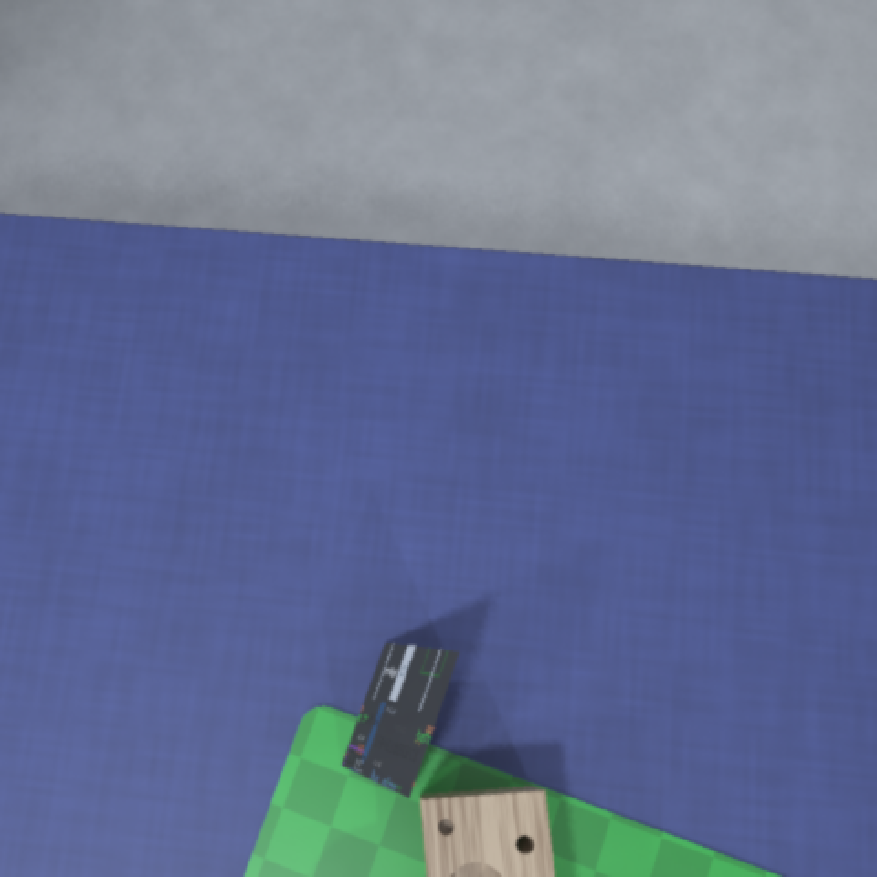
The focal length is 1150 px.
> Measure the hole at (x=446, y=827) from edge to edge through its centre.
0.6 cm.
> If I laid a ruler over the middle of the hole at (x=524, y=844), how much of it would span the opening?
0.7 cm.
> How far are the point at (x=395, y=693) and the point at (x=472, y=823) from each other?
6.0 cm.
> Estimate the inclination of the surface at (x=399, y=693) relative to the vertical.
22 deg.
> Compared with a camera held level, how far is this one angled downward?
75 deg.
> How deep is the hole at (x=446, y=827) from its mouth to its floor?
0.9 cm.
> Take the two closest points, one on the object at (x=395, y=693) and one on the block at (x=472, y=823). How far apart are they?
0.4 cm.
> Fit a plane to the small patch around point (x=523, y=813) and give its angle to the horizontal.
0 deg.
